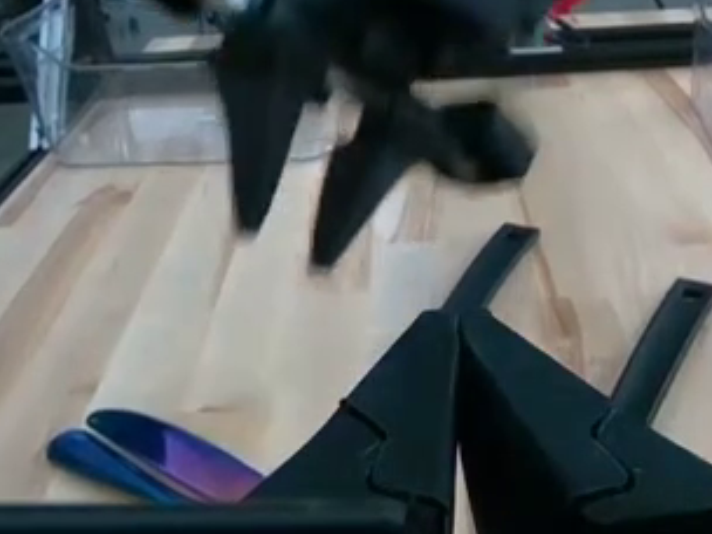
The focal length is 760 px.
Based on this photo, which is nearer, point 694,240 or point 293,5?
point 293,5

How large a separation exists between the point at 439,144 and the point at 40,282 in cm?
27.6

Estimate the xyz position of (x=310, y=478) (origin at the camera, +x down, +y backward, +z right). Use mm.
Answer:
(17, -64, -4)

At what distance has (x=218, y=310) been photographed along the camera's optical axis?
0.432m

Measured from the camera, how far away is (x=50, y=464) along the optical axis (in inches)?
13.63

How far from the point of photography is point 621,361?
366 millimetres

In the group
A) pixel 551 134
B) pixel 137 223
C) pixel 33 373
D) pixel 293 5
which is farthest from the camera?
pixel 551 134

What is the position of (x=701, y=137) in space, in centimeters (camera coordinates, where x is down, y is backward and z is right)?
(-9.9, -55.9, 26.3)

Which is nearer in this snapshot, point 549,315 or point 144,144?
point 549,315

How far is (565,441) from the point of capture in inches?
2.66

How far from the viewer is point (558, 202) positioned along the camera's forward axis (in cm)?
49.8

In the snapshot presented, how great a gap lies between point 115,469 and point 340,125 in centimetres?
34.0

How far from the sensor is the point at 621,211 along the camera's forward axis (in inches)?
18.87

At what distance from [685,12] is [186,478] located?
720 millimetres

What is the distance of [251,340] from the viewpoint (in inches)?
16.03

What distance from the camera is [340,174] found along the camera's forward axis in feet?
1.064

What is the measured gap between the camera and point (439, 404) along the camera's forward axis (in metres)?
0.077

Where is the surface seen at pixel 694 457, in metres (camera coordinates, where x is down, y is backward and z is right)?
(0.016, -0.064, 0.029)

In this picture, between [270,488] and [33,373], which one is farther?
[33,373]

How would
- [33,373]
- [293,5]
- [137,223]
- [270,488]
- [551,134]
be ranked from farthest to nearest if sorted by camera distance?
[551,134], [137,223], [33,373], [293,5], [270,488]

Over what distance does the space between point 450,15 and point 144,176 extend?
14.18 inches

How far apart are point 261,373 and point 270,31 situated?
0.580 feet

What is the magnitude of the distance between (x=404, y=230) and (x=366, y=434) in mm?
417
